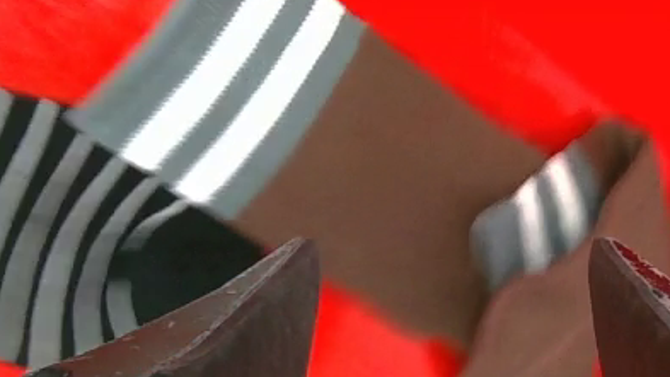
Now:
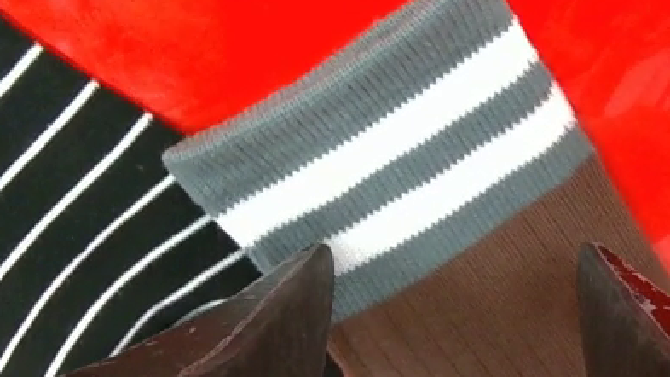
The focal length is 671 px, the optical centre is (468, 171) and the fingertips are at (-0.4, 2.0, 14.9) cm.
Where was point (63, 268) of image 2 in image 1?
[17, 237]
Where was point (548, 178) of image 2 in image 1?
[345, 54]
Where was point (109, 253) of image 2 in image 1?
[48, 211]
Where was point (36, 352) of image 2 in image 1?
[11, 318]
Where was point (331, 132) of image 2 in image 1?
[181, 63]
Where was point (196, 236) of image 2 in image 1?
[112, 175]
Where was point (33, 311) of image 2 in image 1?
[2, 282]
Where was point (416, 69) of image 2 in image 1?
[221, 3]
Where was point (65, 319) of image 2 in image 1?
[28, 283]
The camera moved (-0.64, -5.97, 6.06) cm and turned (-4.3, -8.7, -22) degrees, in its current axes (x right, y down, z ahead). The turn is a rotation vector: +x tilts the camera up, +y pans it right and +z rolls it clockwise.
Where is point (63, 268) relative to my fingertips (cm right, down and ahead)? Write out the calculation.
Match in image 1: (17, 237)
Lens distortion: small
Corrected for the turn = (17, 237) rotated by (4.3, 8.7, 22) degrees = (165, 43)
Parallax in y = 43 - 268 = -225 px
Pixels from centre = 43 - 171 = -128 px
Depth = (focal length * move down - pixels from centre * move ahead) / parallax = (671 * (-5.97) - (-128) * 6.06) / (-225) = (-4005.87 - (-775.68)) / (-225) = -3230.19 / (-225) = 14.4 cm
Right of the camera = (x - centre x) * depth / focal length = (63 - 468) * 14.4 / 671 = -8.7 cm
Down from the camera = (y - centre y) * depth / focal length = (268 - 171) * 14.4 / 671 = 2.1 cm
From the fingertips = (right, down, depth) - fingertips = (-8.7, 2.1, 14.4) - (-0.4, 2.0, 14.9) = (-8.3, 0.1, -0.5) cm
Would closing now pinch that exact spot? no
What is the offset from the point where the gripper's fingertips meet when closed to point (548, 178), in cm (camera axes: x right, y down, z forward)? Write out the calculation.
Match in image 1: (345, 54)
Lens distortion: small
Corrected for the turn = (345, 54) rotated by (4.3, 8.7, 22) degrees = (507, -15)
Parallax in y = -15 - 178 = -193 px
Pixels from centre = -15 - 171 = -186 px
Depth = (focal length * move down - pixels from centre * move ahead) / parallax = (671 * (-5.97) - (-186) * 6.06) / (-193) = (-4005.87 - (-1127.16)) / (-193) = -2878.71 / (-193) = 14.9 cm
Right of the camera = (x - centre x) * depth / focal length = (548 - 468) * 14.9 / 671 = 1.8 cm
Down from the camera = (y - centre y) * depth / focal length = (178 - 171) * 14.9 / 671 = 0.2 cm
From the fingertips = (right, down, depth) - fingertips = (1.8, 0.2, 14.9) - (-0.4, 2.0, 14.9) = (2.2, -1.8, 0.0) cm
Would closing now pinch that exact spot? maybe
